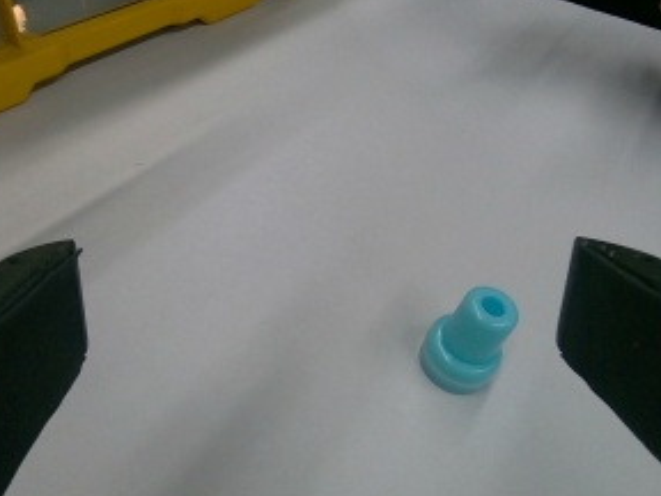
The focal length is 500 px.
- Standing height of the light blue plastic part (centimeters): 4
